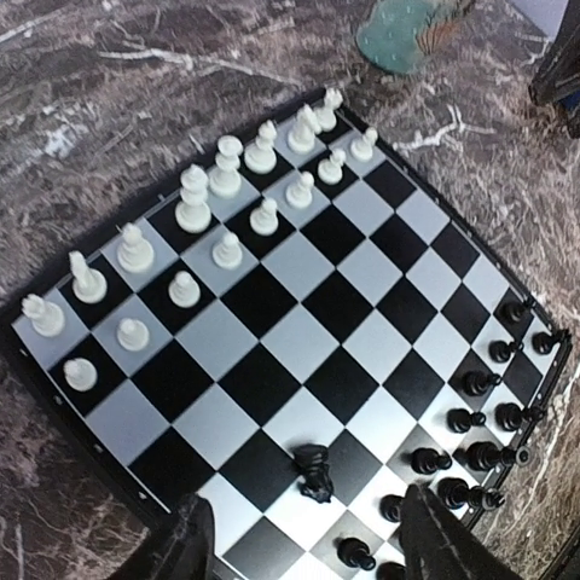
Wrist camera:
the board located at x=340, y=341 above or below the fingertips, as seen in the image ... Above.
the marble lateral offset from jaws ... Left 179 mm.
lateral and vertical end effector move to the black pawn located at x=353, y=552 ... Right 26 mm, then down 114 mm.
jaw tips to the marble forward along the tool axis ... 221 mm.
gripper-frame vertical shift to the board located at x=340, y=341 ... Down 30 mm.
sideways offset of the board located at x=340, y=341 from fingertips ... Right 19 mm.
